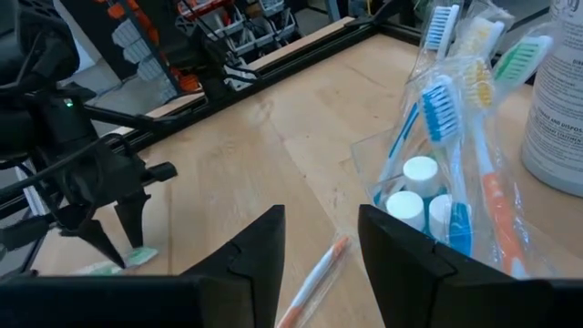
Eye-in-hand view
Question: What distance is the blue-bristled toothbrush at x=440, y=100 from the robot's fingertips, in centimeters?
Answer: The gap is 8.5 centimeters.

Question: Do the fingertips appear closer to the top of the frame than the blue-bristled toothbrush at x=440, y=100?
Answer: No.

